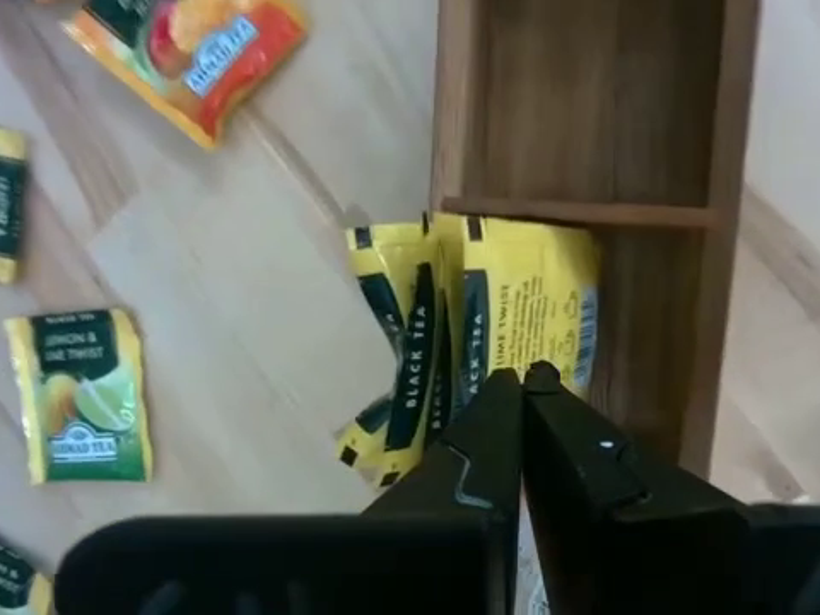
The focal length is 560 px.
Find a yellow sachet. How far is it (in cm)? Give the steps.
Position in the image: (74, 349)
Edges: (71, 312), (88, 479)
Span in pixels = √((88 − 71)² + (479 − 312)²) = 168 px
Actual span ≈ 7.4 cm
Distance = focal length × actual span / span in pixels = 560 × 7.4 / 168 = 24.7 cm
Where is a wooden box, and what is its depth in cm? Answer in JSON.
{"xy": [593, 87], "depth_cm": 17.7}
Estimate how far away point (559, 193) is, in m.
0.18
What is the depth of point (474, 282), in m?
0.12
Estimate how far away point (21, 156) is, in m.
0.24
